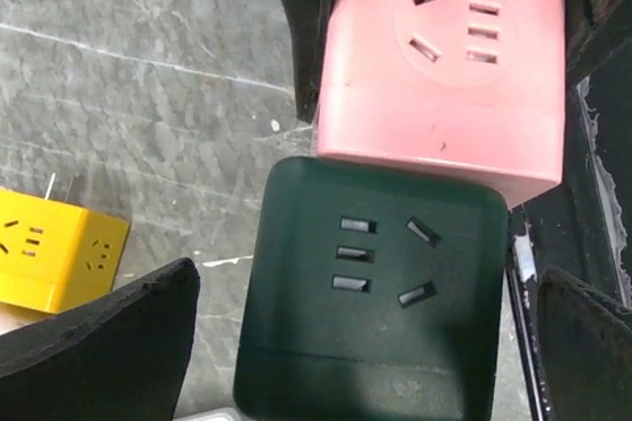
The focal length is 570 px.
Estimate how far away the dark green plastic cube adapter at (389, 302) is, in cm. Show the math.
True span ≈ 5.5 cm
Endpoints: (249, 284), (500, 317)
Span in the image = √((500 − 249)² + (317 − 284)²) = 253 px
Distance = focal length × true span ÷ span in the image = 570 × 5.5 ÷ 253 = 12.4 cm
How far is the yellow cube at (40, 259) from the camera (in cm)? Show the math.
True span ≈ 5.8 cm
Endpoints: (29, 308), (54, 202)
Span in the image = √((54 − 29)² + (308 − 202)²) = 109 px
Distance = focal length × true span ÷ span in the image = 570 × 5.8 ÷ 109 = 30.3 cm
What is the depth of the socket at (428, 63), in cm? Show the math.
True span ≈ 5.7 cm
Endpoints: (326, 48), (563, 83)
Span in the image = √((563 − 326)² + (83 − 48)²) = 240 px
Distance = focal length × true span ÷ span in the image = 570 × 5.7 ÷ 240 = 13.5 cm
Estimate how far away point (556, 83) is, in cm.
13.7
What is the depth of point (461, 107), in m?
0.13
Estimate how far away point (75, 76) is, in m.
0.38
